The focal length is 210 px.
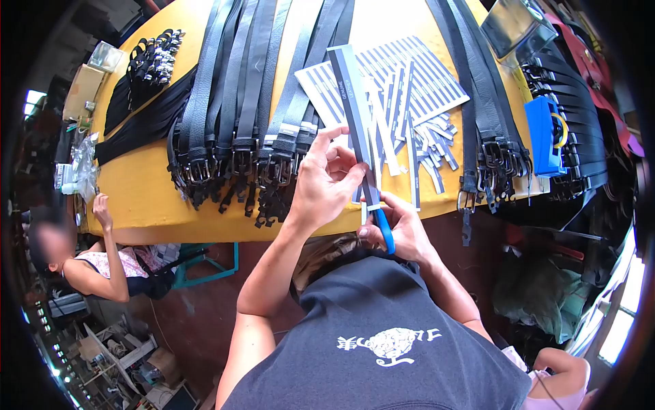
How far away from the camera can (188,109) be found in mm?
374

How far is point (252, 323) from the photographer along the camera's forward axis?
10.97 inches

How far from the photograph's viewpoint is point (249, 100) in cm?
40.3

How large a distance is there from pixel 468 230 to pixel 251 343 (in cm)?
45.1

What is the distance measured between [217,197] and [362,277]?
1.255 ft

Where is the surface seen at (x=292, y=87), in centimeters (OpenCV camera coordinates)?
(-7.9, -25.7, 38.2)

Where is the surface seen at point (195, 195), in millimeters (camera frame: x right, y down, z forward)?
(-334, -36, 442)

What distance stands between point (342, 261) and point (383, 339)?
0.32 meters

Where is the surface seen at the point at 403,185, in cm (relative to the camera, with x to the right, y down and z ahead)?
(14.5, -5.0, 40.2)

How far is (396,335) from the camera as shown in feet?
0.70

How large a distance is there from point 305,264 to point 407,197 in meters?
0.33

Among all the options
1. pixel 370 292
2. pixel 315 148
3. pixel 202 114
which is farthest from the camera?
pixel 202 114

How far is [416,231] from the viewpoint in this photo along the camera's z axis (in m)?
0.28

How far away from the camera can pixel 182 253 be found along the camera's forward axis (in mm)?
830

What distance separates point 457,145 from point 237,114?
49.1 cm

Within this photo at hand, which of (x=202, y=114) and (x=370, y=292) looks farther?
(x=202, y=114)

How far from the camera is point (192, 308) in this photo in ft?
4.61

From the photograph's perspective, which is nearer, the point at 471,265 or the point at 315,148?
the point at 315,148

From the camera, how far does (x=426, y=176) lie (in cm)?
39.4

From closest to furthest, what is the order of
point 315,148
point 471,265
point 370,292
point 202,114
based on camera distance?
point 315,148 → point 370,292 → point 202,114 → point 471,265

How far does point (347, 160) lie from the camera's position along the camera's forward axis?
0.27m

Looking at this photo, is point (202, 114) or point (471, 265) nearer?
point (202, 114)

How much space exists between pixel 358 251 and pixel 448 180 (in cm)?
28.9
